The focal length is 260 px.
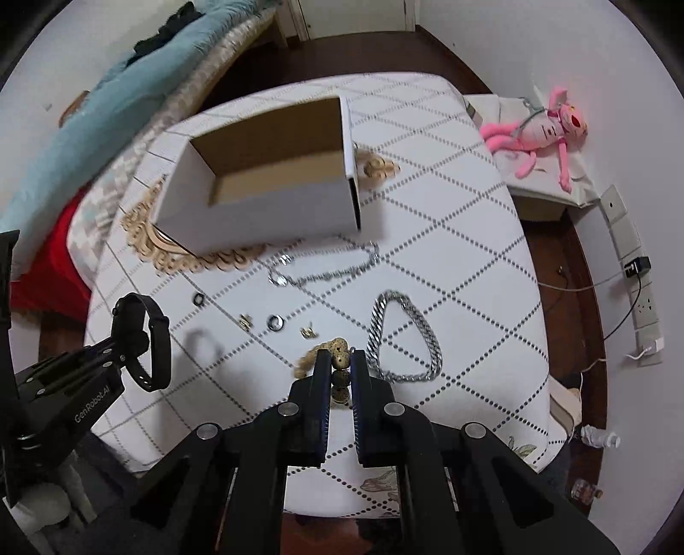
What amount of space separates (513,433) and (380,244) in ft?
0.65

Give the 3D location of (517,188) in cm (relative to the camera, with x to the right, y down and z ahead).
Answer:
(41.8, -24.2, 48.8)

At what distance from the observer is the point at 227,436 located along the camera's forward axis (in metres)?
0.06

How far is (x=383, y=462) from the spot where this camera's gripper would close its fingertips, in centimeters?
6.9

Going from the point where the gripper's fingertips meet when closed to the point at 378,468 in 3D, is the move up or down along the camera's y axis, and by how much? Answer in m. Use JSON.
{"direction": "down", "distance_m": 0.100}

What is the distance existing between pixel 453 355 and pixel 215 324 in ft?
0.67

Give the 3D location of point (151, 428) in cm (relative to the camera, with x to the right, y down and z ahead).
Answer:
(-20.1, 14.7, 19.7)

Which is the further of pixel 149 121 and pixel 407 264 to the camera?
pixel 149 121

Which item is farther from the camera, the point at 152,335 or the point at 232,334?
the point at 232,334

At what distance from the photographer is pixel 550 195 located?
47.0cm

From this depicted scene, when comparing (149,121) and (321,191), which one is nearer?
(321,191)

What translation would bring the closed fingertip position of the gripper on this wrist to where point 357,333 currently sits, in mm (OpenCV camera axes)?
(12, -3, 73)

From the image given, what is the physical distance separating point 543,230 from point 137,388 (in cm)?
101.0

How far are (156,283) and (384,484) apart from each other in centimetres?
30.6

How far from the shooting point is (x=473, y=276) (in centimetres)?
20.1

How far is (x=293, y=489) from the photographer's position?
167 millimetres

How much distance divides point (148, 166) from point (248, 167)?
258 millimetres

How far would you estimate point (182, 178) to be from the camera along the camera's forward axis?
22.0cm

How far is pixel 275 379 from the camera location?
0.654 ft

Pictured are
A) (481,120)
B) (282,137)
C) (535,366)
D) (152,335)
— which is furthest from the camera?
(481,120)

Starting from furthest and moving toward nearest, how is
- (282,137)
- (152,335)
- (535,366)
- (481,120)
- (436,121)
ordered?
1. (481,120)
2. (436,121)
3. (282,137)
4. (535,366)
5. (152,335)

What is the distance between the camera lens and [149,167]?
338 mm

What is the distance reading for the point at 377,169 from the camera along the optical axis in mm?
250

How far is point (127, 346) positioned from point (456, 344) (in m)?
0.25

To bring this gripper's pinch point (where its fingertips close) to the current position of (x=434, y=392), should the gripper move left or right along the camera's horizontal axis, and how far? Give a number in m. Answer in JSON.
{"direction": "right", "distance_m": 0.069}

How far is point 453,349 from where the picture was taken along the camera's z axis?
7.32 inches

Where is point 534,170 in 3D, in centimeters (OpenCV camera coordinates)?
(51.2, -31.7, 50.4)
